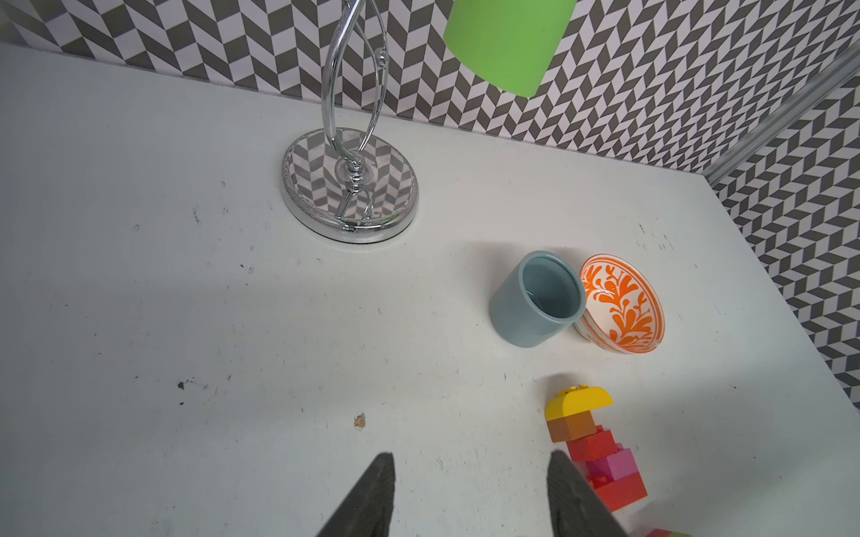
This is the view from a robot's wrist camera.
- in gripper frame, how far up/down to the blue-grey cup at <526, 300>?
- Down by 45 millimeters.
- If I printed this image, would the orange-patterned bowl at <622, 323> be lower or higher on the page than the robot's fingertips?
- Higher.
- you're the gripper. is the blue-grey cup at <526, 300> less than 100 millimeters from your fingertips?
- No.
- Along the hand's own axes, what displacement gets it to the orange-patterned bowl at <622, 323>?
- Right by 206 millimeters, down by 117 millimeters and forward by 256 millimeters.
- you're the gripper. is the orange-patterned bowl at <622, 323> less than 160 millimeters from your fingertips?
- No.
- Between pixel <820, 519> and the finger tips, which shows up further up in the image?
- The finger tips.
